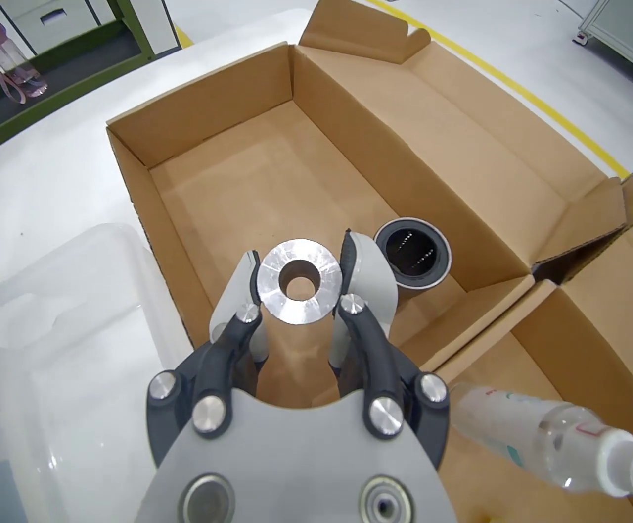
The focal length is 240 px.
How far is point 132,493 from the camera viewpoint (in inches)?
6.66

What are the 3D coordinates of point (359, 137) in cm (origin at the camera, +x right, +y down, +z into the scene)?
(5.4, -11.5, 23.6)

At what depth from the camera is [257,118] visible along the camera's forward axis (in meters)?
0.296

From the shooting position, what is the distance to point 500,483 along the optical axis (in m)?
0.156

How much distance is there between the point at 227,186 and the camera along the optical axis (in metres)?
0.262

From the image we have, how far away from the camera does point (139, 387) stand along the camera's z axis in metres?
0.198

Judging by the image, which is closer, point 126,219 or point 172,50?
point 126,219

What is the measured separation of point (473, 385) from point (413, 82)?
357 millimetres

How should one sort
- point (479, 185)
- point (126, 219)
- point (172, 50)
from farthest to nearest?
point (172, 50)
point (126, 219)
point (479, 185)

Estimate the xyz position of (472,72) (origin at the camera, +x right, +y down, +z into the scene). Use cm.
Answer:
(24.1, -26.0, 31.5)

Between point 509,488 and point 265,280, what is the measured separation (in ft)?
0.813

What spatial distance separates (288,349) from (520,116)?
1.340 feet

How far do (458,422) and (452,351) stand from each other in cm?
6.9

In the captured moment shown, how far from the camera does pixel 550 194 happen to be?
248 mm

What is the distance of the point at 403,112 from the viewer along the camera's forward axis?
225mm

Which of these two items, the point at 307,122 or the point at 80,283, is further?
the point at 307,122

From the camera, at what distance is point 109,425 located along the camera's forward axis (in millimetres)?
187

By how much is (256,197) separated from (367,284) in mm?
190

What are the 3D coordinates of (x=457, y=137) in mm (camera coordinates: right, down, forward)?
(156, -117, 232)

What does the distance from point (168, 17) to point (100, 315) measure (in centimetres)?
190.9

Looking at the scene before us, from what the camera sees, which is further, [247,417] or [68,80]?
[68,80]

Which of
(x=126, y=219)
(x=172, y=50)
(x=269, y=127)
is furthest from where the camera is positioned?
(x=172, y=50)

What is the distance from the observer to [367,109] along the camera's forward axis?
209mm
